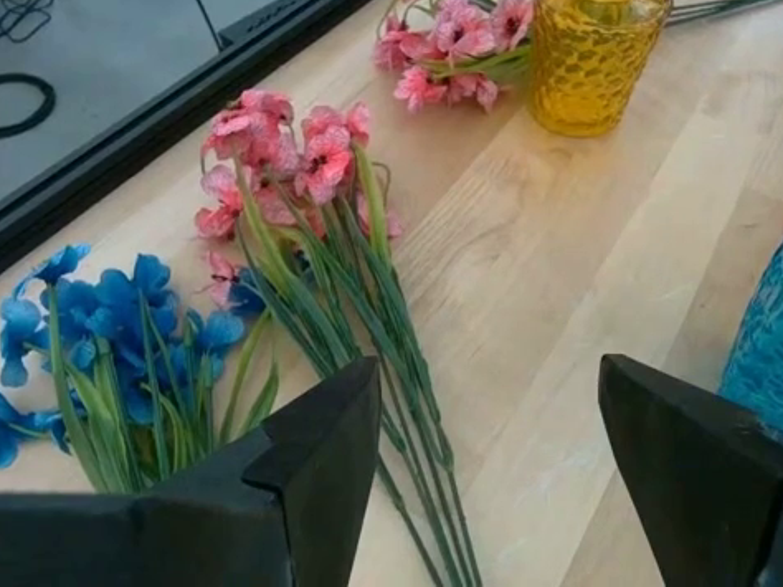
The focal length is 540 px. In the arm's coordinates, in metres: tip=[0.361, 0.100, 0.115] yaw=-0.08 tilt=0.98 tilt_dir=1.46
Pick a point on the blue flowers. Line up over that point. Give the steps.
Blue flowers: at (106, 324)
Spot straight below the gripper: (453, 530)
Offset right in the picture: about -0.141 m
Offset up in the picture: about 0.068 m
Picture right, in the arm's axes = (cos(yaw), sin(yaw)) = (cos(-0.08), sin(-0.08)) = (0.997, -0.080)
Picture up, in the arm's axes = (-sin(yaw), cos(yaw)) = (0.080, 0.997)
Move = offset right * picture right + offset up * picture up = -0.141 * (0.997, -0.080) + 0.068 * (0.080, 0.997) = (-0.135, 0.079) m
Target = tip + move = (0.361, 0.100) + (-0.135, 0.079) = (0.226, 0.179) m
Length of the move = sqrt((-0.135)^2 + 0.079^2) = 0.156 m
Lined up before the move (within 0.02 m)? 0.156 >= 0.02, so no
